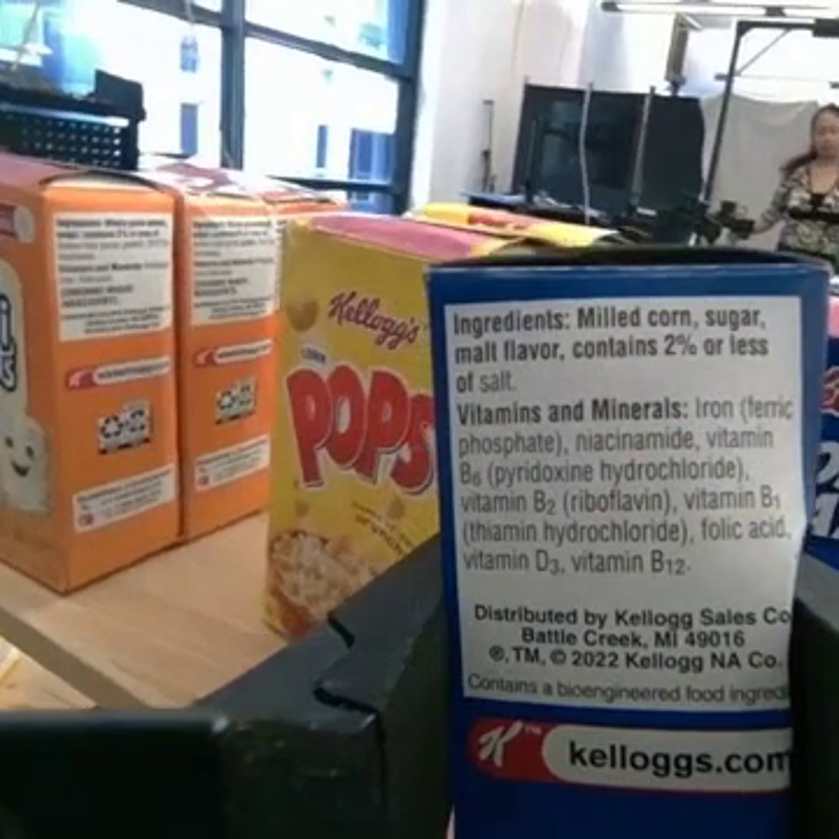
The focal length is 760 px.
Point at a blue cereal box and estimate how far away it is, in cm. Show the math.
Position in the image: (628, 374)
Edge pixels: (441, 544), (800, 544)
Size in pixels = 800 - 441 = 359 px
Real size ≈ 3.8 cm
Distance from the camera = focal length × real size / size in pixels = 760 × 3.8 / 359 = 8.0 cm
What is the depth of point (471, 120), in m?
4.68
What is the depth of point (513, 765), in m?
0.08
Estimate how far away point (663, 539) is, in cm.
7.9
